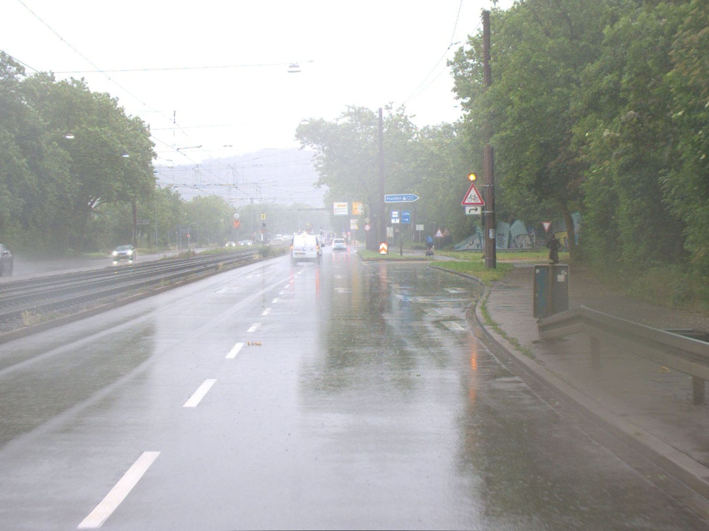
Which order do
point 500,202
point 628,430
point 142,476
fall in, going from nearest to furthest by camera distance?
point 142,476
point 628,430
point 500,202

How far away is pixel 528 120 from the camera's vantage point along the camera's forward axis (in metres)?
61.3

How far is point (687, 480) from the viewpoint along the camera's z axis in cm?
961

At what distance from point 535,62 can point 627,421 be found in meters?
51.6

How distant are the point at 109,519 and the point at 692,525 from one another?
3.20 metres

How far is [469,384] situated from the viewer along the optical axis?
6950 cm

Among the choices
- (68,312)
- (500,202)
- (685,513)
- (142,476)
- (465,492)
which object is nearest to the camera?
(685,513)

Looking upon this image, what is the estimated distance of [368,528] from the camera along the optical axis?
825 centimetres

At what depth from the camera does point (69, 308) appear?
30.5 m

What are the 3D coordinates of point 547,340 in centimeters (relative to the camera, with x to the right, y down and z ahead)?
(272, 106, 2138)

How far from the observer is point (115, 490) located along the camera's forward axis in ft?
31.1

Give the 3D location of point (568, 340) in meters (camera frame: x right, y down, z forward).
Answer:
(3.00, 1.05, 21.32)

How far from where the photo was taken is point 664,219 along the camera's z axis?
36265 millimetres

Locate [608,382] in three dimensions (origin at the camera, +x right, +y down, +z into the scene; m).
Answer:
(2.62, 1.20, 15.66)

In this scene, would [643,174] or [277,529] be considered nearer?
[277,529]

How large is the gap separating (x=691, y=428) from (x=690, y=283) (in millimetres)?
18942

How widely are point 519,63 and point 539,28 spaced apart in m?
3.74

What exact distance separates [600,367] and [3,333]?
10.3 metres

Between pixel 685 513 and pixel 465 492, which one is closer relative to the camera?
pixel 685 513

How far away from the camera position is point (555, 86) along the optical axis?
62.1 meters

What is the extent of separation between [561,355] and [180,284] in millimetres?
28637

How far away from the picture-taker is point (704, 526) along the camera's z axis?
26.6 feet
